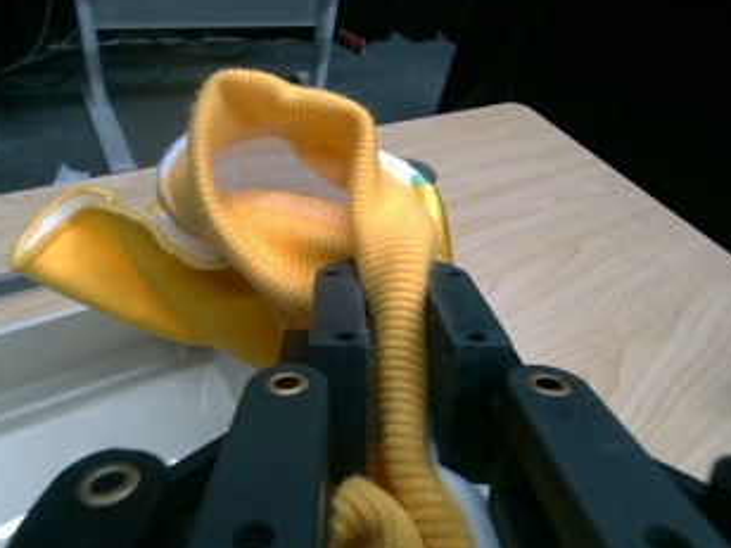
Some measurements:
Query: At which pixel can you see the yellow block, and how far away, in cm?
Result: Not found.
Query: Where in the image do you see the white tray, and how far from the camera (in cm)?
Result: (13,404), 27.5cm
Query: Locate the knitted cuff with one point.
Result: (297,141)
